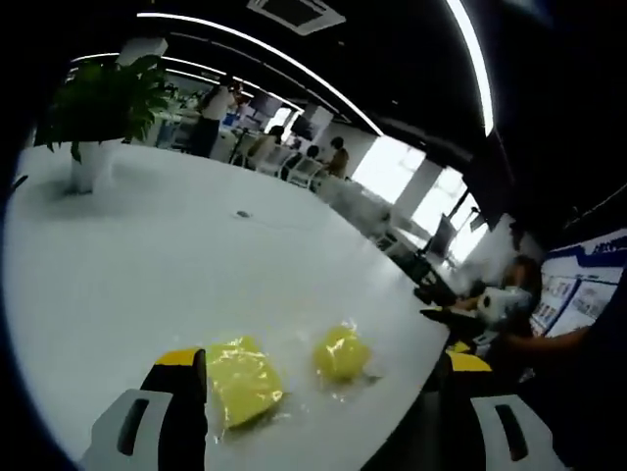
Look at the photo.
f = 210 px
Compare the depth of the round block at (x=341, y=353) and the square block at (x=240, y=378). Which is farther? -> Of the pair the round block at (x=341, y=353) and the square block at (x=240, y=378), the one farther out is the round block.
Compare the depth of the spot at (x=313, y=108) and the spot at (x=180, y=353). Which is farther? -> Of the pair the spot at (x=313, y=108) and the spot at (x=180, y=353), the one farther out is the spot at (x=313, y=108).
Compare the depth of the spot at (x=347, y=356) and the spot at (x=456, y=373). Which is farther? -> Of the pair the spot at (x=347, y=356) and the spot at (x=456, y=373), the one farther out is the spot at (x=347, y=356).
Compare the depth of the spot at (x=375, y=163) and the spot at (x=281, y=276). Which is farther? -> Of the pair the spot at (x=375, y=163) and the spot at (x=281, y=276), the one farther out is the spot at (x=375, y=163).
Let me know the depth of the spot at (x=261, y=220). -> In camera coordinates, the spot at (x=261, y=220) has a depth of 0.571 m.
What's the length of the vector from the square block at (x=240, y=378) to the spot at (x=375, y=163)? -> The vector from the square block at (x=240, y=378) to the spot at (x=375, y=163) has a length of 5.923 m.
